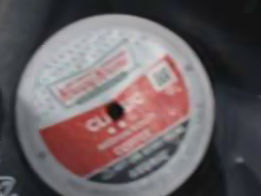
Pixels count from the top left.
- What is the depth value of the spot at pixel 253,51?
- 17.3 cm
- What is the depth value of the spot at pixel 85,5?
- 16.9 cm
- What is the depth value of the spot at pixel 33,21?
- 16.8 cm
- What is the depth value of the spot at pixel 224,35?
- 17.1 cm
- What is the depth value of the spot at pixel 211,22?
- 17.1 cm
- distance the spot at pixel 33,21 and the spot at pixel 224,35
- 5.1 cm
